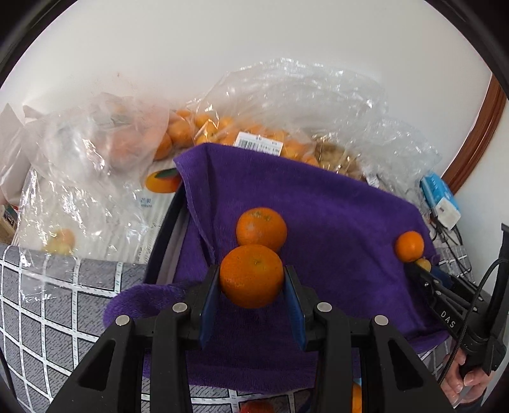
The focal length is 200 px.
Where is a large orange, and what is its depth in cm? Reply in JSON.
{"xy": [251, 278], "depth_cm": 10.0}
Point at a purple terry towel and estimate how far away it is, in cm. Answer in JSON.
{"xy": [345, 225], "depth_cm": 20.7}
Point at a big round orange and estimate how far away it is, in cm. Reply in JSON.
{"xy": [409, 247], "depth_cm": 17.5}
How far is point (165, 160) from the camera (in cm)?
22.3
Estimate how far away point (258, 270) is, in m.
0.102
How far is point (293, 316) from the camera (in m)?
0.084
